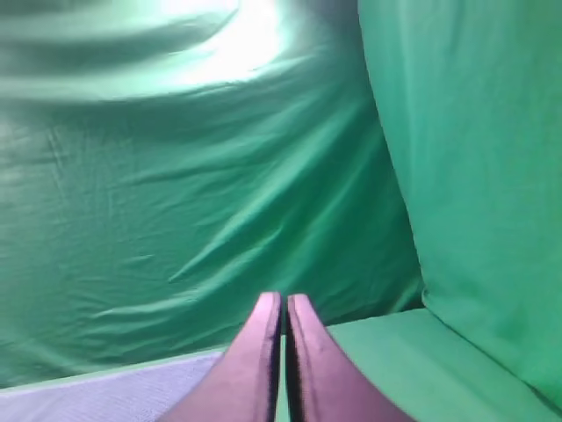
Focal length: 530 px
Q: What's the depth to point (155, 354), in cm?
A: Around 81 centimetres
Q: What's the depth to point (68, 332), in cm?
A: Around 79 centimetres
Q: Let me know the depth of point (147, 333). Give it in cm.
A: Around 80 centimetres
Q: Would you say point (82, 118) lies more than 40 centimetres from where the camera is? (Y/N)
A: Y
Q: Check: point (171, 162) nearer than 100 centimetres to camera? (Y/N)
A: Y
